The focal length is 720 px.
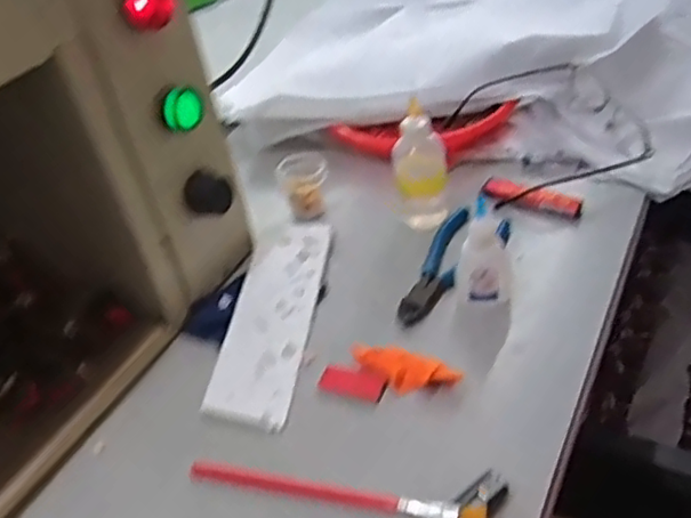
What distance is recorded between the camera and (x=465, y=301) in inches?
19.09

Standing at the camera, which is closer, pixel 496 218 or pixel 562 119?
pixel 496 218

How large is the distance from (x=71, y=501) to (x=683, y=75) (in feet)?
2.024

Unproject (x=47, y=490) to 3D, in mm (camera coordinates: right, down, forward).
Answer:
(-169, 132, 421)

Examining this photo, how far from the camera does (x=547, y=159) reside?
1.961 ft

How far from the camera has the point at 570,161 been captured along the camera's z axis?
60.1cm

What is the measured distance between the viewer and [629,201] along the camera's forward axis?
56.3 centimetres

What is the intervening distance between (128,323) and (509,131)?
0.357m

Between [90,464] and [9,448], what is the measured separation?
1.88 inches

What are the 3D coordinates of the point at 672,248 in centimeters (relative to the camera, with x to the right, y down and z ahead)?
(38.3, -1.3, 82.9)

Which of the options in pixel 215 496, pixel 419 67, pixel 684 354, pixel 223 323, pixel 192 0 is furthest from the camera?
pixel 192 0

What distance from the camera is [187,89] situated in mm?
459

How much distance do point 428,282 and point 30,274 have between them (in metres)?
0.279

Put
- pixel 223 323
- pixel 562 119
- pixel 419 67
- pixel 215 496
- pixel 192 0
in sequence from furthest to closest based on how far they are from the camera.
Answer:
pixel 192 0, pixel 419 67, pixel 562 119, pixel 223 323, pixel 215 496

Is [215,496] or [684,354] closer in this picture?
[215,496]

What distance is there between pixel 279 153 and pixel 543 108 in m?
0.244

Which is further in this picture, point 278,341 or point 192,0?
point 192,0

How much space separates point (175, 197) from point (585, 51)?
0.412 m

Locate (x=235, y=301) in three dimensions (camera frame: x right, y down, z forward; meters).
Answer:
(-0.078, 0.031, 0.522)

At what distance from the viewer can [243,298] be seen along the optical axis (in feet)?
1.720

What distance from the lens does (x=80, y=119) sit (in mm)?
405

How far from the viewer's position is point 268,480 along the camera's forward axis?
403mm

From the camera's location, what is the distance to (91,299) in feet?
1.628
